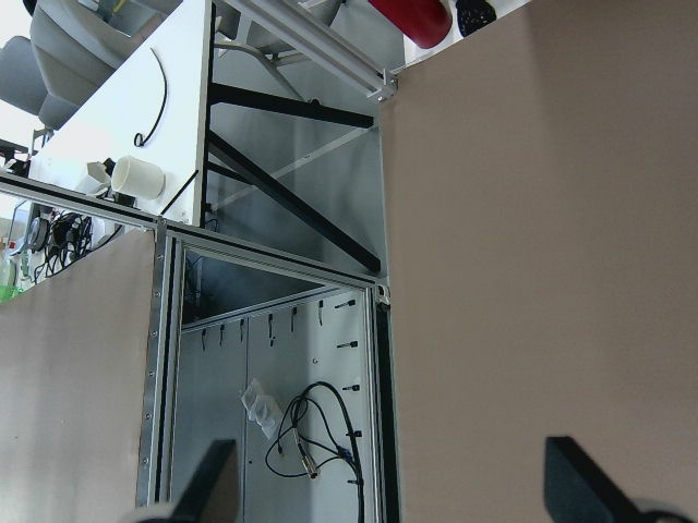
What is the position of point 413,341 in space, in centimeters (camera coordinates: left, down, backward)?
(-7.4, 8.9, -58.2)

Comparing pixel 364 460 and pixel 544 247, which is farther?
pixel 364 460

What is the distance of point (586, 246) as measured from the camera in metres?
0.48

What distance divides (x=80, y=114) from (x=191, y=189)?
2.536ft

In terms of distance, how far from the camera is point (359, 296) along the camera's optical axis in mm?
1513

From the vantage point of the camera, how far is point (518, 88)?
0.55 m

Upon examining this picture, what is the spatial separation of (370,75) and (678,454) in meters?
0.50

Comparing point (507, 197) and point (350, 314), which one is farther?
point (350, 314)

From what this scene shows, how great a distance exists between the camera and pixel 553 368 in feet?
1.58

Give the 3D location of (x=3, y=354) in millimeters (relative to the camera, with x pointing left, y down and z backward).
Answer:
(1002, 262, -1464)

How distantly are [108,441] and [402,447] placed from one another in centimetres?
64.8

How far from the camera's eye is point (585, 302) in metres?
0.47

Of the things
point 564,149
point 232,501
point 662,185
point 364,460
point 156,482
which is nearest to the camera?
point 232,501

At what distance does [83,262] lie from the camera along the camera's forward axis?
118.7 cm

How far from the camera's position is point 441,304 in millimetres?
566

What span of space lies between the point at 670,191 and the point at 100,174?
121.6 centimetres

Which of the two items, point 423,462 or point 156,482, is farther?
point 156,482

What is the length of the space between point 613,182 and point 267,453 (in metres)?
1.47

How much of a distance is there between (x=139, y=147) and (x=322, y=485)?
1.07m

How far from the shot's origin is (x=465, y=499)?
1.692 feet

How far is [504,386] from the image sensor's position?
508 mm

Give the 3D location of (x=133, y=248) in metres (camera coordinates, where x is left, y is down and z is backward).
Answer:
(0.437, -0.031, -1.026)

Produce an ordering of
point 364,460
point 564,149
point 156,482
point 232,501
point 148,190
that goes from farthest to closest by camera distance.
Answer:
point 364,460, point 148,190, point 156,482, point 564,149, point 232,501
